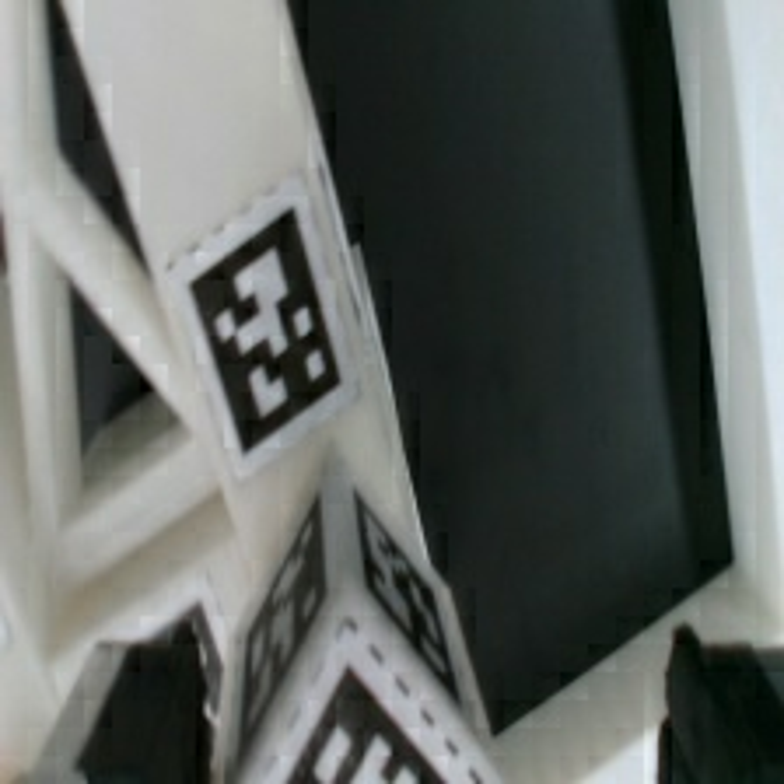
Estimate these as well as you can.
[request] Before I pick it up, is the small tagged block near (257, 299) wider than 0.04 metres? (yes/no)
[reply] no
